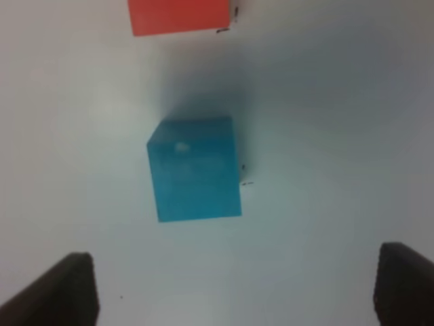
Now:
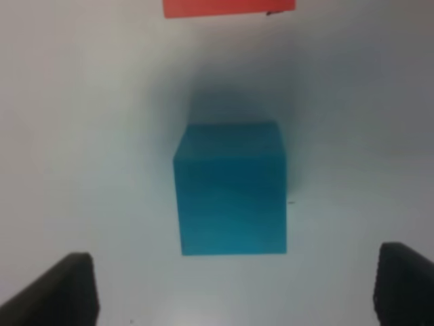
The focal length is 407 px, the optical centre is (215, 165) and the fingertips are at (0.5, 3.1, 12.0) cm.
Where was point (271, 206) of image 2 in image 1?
[226, 177]
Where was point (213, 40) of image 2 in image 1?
[176, 53]
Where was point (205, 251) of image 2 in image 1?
[177, 218]
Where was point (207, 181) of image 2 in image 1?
[174, 160]
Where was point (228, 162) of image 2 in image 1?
[190, 143]
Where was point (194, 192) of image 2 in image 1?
[165, 169]
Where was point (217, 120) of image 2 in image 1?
[184, 117]
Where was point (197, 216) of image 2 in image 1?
[168, 189]
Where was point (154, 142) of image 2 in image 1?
[133, 137]
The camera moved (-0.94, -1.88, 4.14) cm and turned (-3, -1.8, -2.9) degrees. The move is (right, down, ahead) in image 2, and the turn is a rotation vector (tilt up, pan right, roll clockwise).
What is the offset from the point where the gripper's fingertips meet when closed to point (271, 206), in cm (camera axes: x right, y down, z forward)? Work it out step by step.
In image 1: (226, 177)
Lens distortion: small
Corrected for the turn = (226, 177) rotated by (3, 1.8, 2.9) degrees = (239, 157)
Shift in y = 157 - 206 = -49 px
Pixels from centre = 157 - 165 = -8 px
Depth = (focal length * move down - pixels from centre * move ahead) / shift = (407 * (-1.88) - (-8) * 4.14) / (-49) = (-765.16 - (-33.12)) / (-49) = -732.04 / (-49) = 14.9 cm
Right of the camera = (x - centre x) * depth / focal length = (271 - 215) * 14.9 / 407 = 2.1 cm
Down from the camera = (y - centre y) * depth / focal length = (206 - 165) * 14.9 / 407 = 1.5 cm
Offset = (right, down, depth) - fingertips = (2.1, 1.5, 14.9) - (0.5, 3.1, 12.0) = (1.6, -1.6, 2.9) cm
Is that point where the fingertips would close? no
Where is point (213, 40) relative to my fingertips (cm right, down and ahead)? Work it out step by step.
In image 1: (176, 53)
Lens distortion: small
Corrected for the turn = (176, 53) rotated by (3, 1.8, 2.9) degrees = (195, 28)
Shift in x = 195 - 213 = -18 px
Pixels from centre = 195 - 215 = -20 px
Depth = (focal length * move right - pixels from centre * move ahead) / shift = (407 * (-0.94) - (-20) * 4.14) / (-18) = (-382.58 - (-82.8)) / (-18) = -299.78 / (-18) = 16.7 cm
Right of the camera = (x - centre x) * depth / focal length = (213 - 215) * 16.7 / 407 = -0.1 cm
Down from the camera = (y - centre y) * depth / focal length = (40 - 165) * 16.7 / 407 = -5.1 cm
Offset = (right, down, depth) - fingertips = (-0.1, -5.1, 16.7) - (0.5, 3.1, 12.0) = (-0.6, -8.2, 4.7) cm
Is that point where the fingertips would close? no
